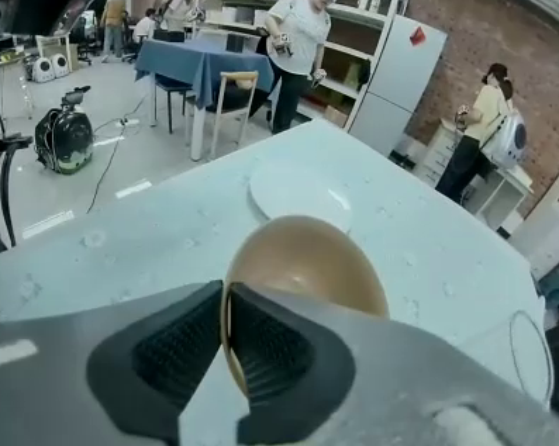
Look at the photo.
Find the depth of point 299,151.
That's 40 centimeters.
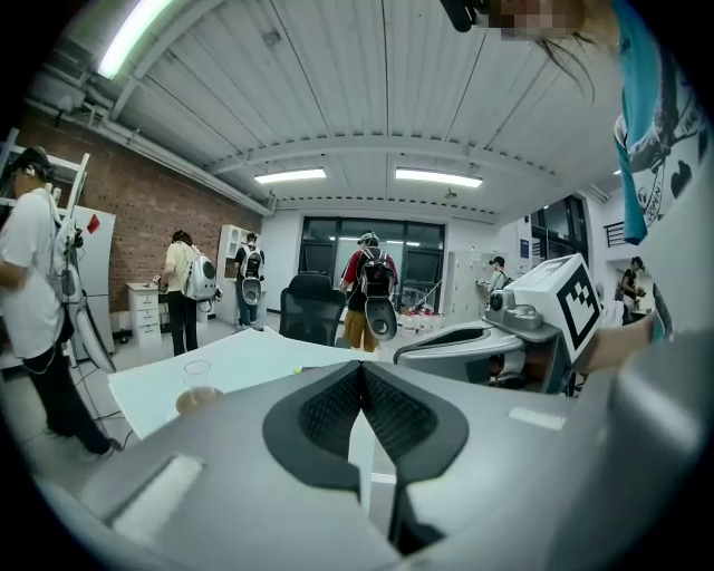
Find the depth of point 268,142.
That's 180 centimeters.
